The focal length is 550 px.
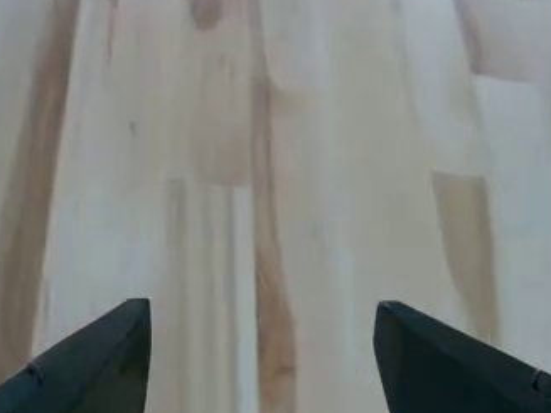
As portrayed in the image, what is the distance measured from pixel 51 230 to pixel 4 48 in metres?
0.097

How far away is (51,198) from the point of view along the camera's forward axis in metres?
0.223

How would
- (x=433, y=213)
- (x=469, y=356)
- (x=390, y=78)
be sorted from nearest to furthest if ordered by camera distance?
1. (x=469, y=356)
2. (x=433, y=213)
3. (x=390, y=78)

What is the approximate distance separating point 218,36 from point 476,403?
0.250 m

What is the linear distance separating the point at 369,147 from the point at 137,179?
118mm

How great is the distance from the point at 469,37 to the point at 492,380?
0.306 meters

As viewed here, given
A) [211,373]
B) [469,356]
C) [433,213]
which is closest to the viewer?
[469,356]

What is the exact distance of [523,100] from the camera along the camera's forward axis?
0.328 meters

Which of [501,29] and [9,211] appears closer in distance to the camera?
[9,211]

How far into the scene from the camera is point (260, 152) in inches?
10.35

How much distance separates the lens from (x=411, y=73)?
31.5cm

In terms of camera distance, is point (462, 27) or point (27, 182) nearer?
point (27, 182)

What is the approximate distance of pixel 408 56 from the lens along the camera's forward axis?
32.0 cm

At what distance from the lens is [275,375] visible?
0.713 ft

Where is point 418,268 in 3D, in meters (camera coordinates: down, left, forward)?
(0.029, -0.065, 0.259)

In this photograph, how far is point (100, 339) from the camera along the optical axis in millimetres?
82

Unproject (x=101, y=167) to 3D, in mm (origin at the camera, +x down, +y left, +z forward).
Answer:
(-17, 77, 236)

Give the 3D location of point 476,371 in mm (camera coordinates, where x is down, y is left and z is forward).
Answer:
(23, -27, 76)

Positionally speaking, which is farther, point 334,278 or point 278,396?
point 334,278

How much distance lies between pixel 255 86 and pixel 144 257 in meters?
0.109

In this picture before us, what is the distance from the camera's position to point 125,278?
0.217 m

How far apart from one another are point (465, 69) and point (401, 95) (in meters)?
0.050

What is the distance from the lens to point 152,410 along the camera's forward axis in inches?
7.77
